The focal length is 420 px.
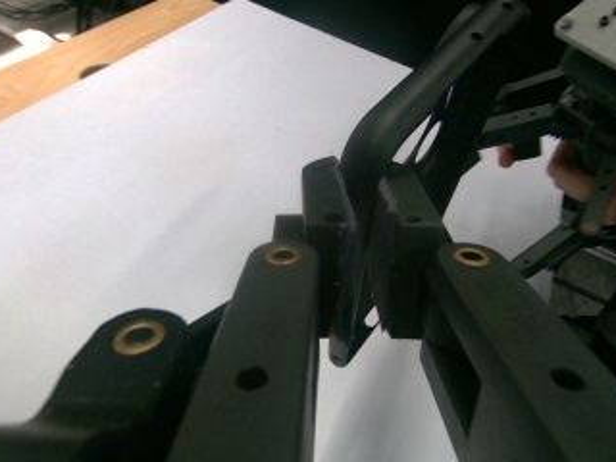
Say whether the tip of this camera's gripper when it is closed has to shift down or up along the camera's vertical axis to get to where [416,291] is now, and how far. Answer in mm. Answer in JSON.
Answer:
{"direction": "down", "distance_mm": 18}

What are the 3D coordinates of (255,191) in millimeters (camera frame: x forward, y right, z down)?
(379, -47, -36)

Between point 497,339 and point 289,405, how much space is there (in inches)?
1.23

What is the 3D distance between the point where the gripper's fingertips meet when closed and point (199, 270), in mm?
232

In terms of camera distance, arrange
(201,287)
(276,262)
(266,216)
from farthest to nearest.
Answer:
(266,216), (201,287), (276,262)

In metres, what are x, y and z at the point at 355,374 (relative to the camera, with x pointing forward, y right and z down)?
(0.284, 0.032, 0.098)

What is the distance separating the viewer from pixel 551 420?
47 mm

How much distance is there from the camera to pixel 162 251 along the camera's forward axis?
32.4 cm

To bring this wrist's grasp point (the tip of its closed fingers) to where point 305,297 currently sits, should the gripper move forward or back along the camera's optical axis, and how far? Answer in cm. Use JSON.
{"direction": "back", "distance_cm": 3.6}

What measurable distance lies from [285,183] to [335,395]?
197 mm

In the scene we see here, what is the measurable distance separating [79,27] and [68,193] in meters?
1.706

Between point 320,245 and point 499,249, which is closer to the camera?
point 320,245

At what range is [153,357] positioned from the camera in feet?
0.202

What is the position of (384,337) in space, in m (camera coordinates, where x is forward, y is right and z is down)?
(0.305, 0.056, 0.079)

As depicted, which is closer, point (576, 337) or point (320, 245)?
point (576, 337)

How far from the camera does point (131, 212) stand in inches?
13.51

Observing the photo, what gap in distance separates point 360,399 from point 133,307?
16.6cm

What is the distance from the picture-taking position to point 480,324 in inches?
2.47

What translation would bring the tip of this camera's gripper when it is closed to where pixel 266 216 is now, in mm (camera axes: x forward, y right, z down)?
(256, -44, -8)

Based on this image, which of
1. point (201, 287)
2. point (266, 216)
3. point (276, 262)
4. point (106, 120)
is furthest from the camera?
point (106, 120)

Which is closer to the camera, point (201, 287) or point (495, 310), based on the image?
point (495, 310)

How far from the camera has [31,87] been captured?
456 mm

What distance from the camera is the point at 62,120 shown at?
0.400 metres

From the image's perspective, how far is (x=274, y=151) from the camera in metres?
0.417

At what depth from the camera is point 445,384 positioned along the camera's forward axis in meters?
0.079

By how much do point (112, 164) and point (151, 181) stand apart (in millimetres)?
40

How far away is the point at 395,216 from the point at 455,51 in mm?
49
